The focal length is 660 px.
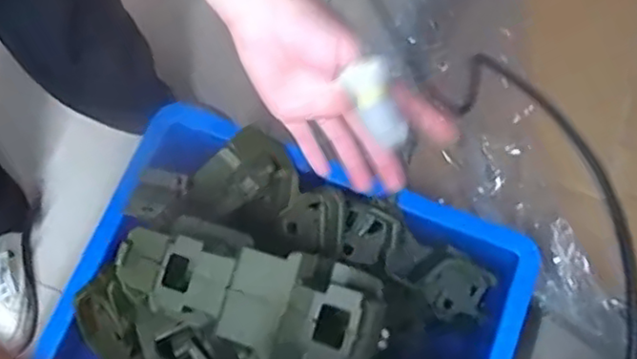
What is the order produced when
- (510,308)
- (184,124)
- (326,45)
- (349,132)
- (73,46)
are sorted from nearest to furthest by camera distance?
(326,45) < (349,132) < (510,308) < (184,124) < (73,46)

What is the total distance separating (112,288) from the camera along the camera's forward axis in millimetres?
577

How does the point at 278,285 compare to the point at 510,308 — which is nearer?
the point at 278,285

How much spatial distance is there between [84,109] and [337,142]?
0.522 meters

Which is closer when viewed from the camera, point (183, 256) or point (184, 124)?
point (183, 256)

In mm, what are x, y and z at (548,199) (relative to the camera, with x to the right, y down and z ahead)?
(273, 23, 780)

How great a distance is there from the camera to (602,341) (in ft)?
2.435

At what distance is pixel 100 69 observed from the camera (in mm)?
843

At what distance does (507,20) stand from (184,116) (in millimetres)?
476

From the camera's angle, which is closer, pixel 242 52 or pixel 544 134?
pixel 242 52

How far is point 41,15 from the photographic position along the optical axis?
78.9 centimetres

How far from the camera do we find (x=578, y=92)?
2.809 feet

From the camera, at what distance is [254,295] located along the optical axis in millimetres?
443

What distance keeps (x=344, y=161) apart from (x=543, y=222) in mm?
384

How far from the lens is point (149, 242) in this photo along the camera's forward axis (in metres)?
0.473

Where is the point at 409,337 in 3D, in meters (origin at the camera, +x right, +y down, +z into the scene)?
(0.081, 0.140, 0.582)

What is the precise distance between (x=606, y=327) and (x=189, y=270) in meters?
0.497

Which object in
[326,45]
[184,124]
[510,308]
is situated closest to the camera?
[326,45]

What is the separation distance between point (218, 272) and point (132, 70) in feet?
1.611

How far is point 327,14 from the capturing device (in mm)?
377

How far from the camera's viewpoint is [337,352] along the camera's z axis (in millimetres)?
419

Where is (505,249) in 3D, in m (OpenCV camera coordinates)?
(0.174, 0.065, 0.610)

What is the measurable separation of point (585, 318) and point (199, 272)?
0.483 metres
